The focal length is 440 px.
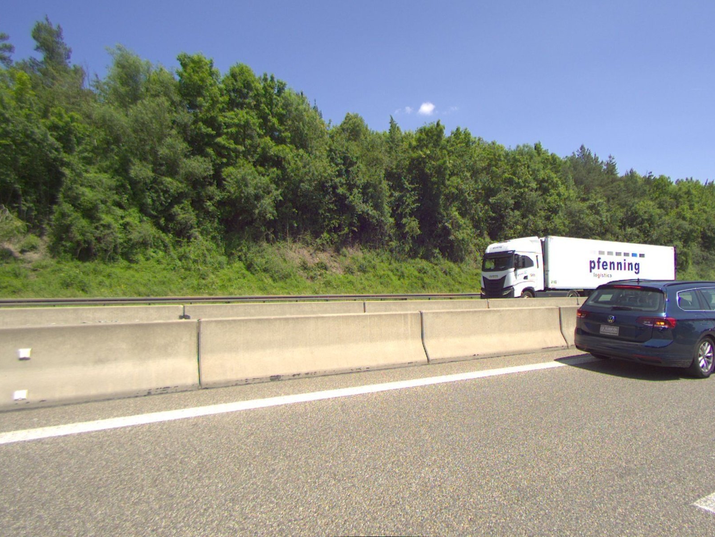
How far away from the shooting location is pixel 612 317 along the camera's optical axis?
6.39 metres

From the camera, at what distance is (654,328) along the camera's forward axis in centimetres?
613

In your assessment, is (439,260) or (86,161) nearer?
(86,161)

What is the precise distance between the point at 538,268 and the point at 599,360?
18.5 metres

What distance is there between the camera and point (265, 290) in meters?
30.0

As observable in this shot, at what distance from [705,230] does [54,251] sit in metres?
83.6

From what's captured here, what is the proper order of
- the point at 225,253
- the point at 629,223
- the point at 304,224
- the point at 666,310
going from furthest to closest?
the point at 629,223 → the point at 304,224 → the point at 225,253 → the point at 666,310

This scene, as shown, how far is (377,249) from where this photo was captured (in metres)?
40.9

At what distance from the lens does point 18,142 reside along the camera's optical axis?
30.9 metres

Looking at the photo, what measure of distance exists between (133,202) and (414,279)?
2225 centimetres

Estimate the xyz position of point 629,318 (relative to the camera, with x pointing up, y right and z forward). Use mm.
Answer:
(-704, 3986, 6224)

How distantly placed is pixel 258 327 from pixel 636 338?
5.38m

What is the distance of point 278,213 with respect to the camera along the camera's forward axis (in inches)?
1530

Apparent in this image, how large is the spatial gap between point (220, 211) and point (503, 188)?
2986 cm

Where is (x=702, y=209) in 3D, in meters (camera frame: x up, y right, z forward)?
(9.42, 57.54, 70.52)

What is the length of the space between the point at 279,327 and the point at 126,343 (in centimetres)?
187

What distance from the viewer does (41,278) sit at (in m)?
25.3

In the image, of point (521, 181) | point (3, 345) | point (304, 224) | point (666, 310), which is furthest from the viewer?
point (521, 181)

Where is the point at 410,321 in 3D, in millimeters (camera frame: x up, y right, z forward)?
(-852, 883, 7286)

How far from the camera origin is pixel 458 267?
42.1 m

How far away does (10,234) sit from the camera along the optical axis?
95.0 feet

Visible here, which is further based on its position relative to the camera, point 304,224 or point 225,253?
point 304,224

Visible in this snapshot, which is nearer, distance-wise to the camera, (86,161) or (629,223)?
(86,161)
